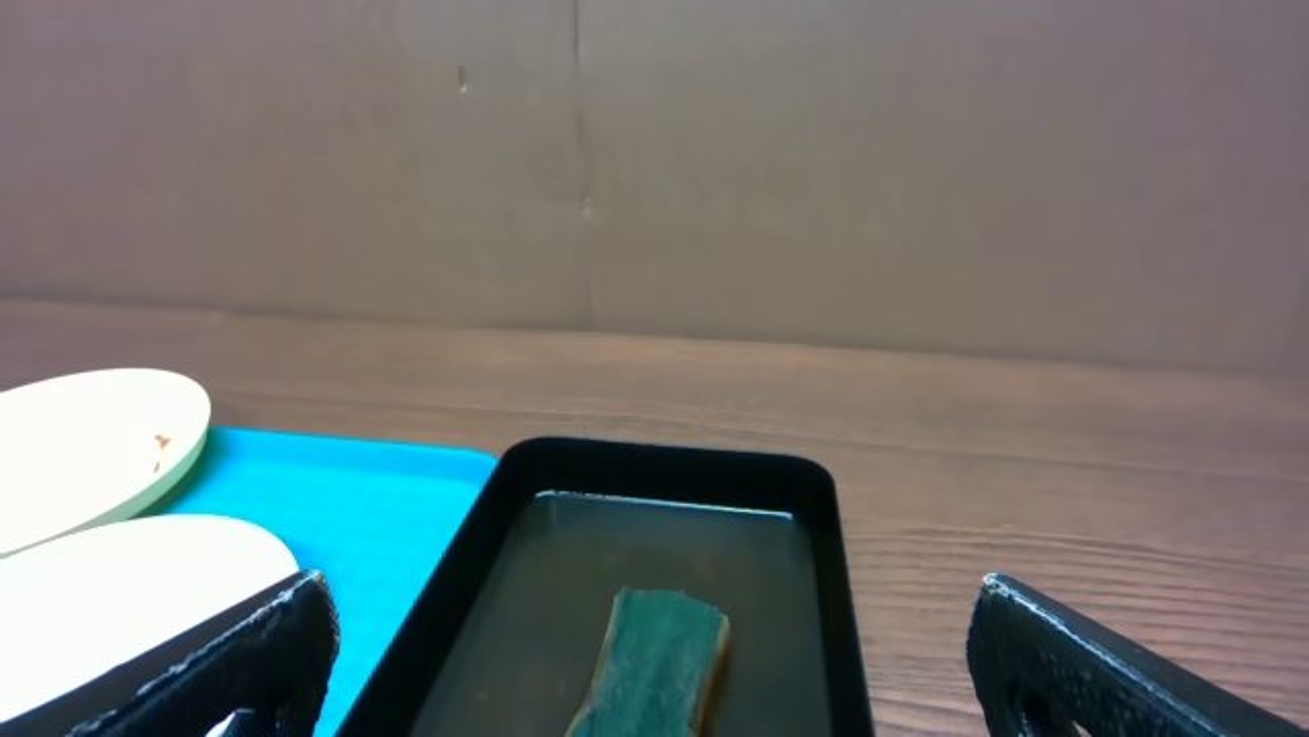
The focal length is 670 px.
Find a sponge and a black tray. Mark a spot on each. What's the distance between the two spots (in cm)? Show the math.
Sponge: pixel (665, 637), depth ≈ 28.0 cm
Black tray: pixel (602, 514), depth ≈ 39.6 cm
Difference in the image plane ≈ 4.4 cm
Depth difference = 39.6 - 28.0 = 11.6 cm
Distance = sqrt(difference in the image plane^2 + depth difference^2) = sqrt(4.4^2 + 11.6^2) = 12.4 cm
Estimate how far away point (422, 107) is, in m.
0.585
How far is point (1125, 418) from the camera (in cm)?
50.5
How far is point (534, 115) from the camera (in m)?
0.578
